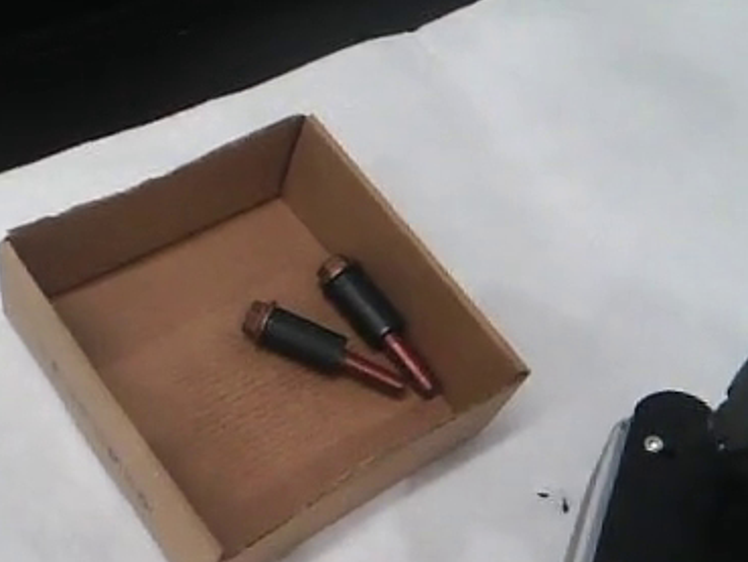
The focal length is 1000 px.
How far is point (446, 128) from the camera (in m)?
0.505
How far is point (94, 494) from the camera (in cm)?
38.6
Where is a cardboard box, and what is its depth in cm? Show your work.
Pixel: (238, 449)
Edge pixels: (161, 178), (368, 498)
Span in the image = √((368 − 161)² + (498 − 178)²) = 381 px
True span ≈ 15.4 cm
Depth = focal length × true span / span in the image = 1000 × 15.4 / 381 = 40.4 cm
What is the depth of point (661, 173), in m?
0.514
